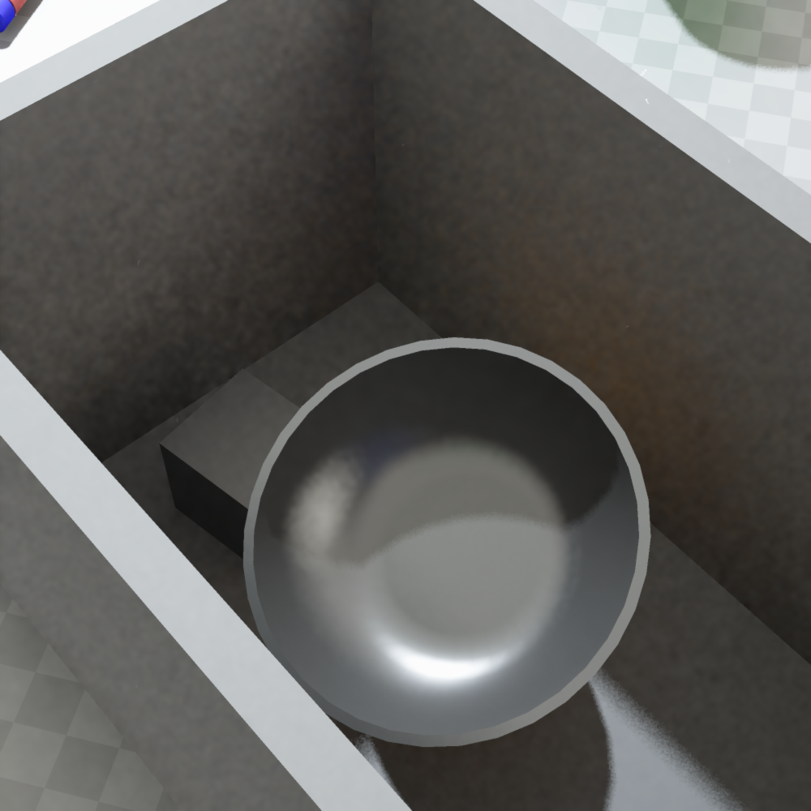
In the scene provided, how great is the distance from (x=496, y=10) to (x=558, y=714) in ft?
0.73

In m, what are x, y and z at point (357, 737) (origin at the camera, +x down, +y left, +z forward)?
(0.107, 0.016, 0.466)

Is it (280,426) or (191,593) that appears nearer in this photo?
(191,593)

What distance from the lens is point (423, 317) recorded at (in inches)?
22.23

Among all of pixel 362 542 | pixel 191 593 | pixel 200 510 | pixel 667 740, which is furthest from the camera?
pixel 200 510

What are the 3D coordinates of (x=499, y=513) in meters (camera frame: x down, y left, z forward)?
(0.031, -0.027, 0.417)

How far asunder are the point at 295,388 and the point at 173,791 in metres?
0.17

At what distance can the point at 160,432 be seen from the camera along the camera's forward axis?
21.10 inches

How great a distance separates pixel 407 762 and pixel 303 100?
0.714ft

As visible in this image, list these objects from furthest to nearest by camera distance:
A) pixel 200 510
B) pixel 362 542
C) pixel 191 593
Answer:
pixel 200 510
pixel 362 542
pixel 191 593

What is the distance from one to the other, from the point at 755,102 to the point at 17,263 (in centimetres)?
35.7

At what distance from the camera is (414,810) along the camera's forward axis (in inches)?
17.78

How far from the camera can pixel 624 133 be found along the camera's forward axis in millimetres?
402

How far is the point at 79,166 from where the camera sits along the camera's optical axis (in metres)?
0.42

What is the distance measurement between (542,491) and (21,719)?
7.53 inches

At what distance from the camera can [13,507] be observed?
14.91 inches

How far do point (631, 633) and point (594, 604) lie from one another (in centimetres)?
10.2

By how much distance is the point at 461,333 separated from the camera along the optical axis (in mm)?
547

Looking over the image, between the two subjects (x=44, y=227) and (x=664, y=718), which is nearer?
(x=44, y=227)

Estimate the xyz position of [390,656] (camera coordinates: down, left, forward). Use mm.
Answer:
(71, 4, 409)

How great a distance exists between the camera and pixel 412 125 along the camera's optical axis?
0.49 metres

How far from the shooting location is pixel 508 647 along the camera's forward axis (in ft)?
1.32

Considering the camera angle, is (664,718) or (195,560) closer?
(664,718)
